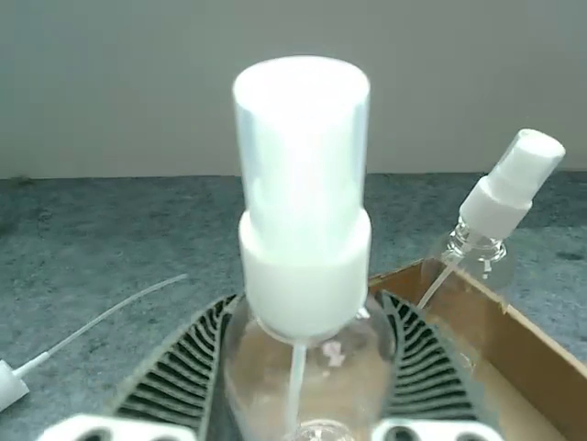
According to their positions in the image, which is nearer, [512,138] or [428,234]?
[428,234]

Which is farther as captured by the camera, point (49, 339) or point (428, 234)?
point (428, 234)

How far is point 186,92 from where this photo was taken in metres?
0.37

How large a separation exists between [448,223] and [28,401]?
321 millimetres

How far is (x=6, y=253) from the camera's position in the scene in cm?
32.8

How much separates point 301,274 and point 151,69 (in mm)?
340

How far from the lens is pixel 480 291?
185 millimetres

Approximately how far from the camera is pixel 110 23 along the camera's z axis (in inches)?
13.26

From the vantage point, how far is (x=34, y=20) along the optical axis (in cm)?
33.4

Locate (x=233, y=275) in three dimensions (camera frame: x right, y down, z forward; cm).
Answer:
(-5.3, 4.0, 30.7)

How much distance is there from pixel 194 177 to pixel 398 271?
0.815 ft

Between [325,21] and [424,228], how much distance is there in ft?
0.62

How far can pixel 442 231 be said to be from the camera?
34.8cm

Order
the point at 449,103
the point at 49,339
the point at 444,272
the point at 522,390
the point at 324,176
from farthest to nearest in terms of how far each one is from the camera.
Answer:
the point at 449,103
the point at 49,339
the point at 522,390
the point at 444,272
the point at 324,176

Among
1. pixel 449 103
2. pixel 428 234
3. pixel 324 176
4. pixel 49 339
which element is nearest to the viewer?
pixel 324 176

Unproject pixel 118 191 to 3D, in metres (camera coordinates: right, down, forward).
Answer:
(-0.178, -0.028, 0.399)

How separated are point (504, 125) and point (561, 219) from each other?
101 mm

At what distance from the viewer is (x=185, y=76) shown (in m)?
0.36

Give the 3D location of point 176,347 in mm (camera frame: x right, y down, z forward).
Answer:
(-28, 28, 91)

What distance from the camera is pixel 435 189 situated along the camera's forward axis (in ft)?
1.31

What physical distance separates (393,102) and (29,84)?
1.066 ft

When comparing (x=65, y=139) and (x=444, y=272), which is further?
(x=65, y=139)

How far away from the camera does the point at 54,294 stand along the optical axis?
29.2cm
